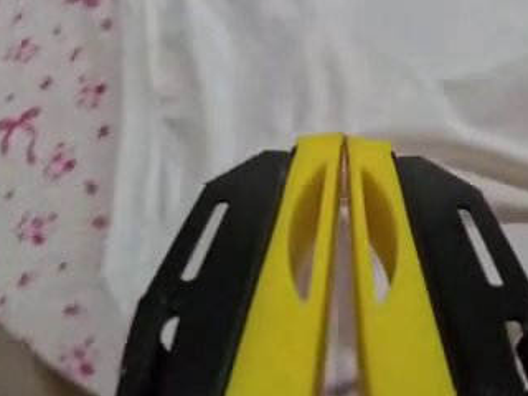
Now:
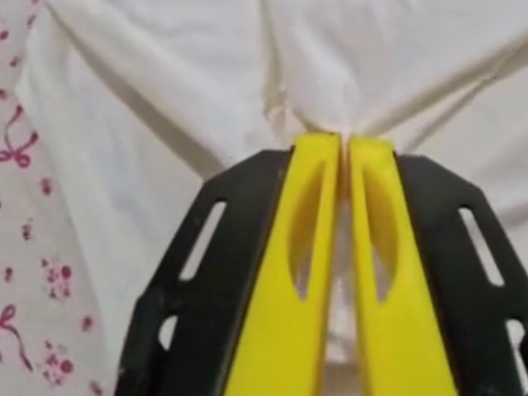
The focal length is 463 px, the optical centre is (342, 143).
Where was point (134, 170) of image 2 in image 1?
[186, 26]
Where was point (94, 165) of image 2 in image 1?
[154, 17]
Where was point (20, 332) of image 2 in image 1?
[37, 130]
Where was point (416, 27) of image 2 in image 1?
out of view
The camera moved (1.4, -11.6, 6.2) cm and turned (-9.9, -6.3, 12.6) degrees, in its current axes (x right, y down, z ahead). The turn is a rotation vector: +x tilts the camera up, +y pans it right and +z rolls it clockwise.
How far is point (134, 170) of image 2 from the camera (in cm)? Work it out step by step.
Same point in image 1: (186, 26)
Lens distortion: too large to triangulate
Estimated depth ≈ 21.4 cm
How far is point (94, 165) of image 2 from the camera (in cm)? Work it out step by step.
Same point in image 1: (154, 17)
Lens distortion: too large to triangulate
Estimated depth ≈ 21.5 cm
